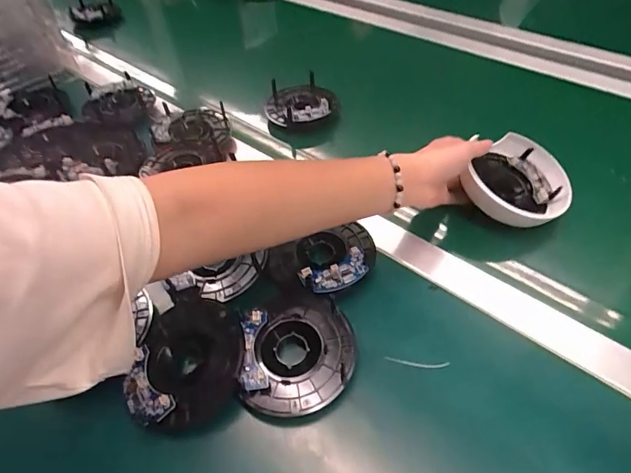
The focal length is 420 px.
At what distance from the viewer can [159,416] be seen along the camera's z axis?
0.31 m

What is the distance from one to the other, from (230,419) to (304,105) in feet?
1.34

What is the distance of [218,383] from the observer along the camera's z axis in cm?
32.9

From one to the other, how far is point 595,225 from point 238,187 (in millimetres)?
796

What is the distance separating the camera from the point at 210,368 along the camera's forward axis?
13.13 inches

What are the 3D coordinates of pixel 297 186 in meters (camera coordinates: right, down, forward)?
(-0.013, -0.035, 0.294)

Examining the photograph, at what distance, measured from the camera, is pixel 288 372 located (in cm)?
32.9

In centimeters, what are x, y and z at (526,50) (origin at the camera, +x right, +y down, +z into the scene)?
(37.1, -32.7, 73.0)

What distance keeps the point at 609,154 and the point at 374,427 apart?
0.71 meters

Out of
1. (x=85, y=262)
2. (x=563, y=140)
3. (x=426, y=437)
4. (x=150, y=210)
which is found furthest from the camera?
(x=563, y=140)

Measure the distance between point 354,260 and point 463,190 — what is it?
18.1cm

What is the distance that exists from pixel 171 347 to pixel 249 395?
3.03 inches

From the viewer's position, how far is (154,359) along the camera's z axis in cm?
33.5

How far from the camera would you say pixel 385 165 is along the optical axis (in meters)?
0.35

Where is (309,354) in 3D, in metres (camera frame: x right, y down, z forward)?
(-0.005, 0.096, 0.340)

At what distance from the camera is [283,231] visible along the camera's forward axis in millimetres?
315

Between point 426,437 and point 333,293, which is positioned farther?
point 333,293

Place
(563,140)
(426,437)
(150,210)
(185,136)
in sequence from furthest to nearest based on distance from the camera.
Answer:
(563,140) → (185,136) → (426,437) → (150,210)

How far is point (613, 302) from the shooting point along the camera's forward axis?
2.684 ft

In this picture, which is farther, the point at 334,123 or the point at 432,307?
the point at 334,123

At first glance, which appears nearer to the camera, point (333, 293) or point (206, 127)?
point (333, 293)

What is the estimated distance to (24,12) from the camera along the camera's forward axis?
0.64m

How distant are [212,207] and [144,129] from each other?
0.32 m
